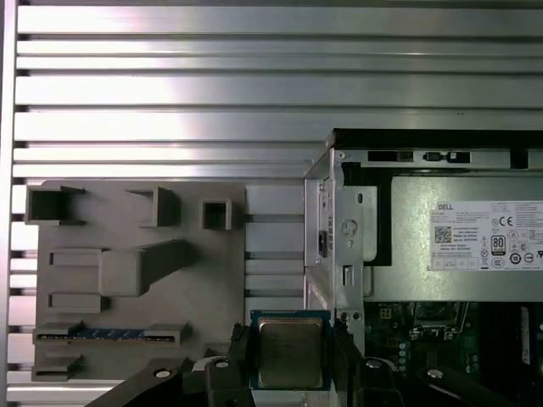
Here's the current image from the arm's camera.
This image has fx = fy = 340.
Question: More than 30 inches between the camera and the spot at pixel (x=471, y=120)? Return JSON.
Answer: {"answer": false}

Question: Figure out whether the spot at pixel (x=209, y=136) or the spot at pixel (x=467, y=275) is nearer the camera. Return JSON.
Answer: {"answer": "spot at pixel (x=467, y=275)"}

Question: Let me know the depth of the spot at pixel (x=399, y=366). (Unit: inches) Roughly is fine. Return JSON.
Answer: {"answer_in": 13}

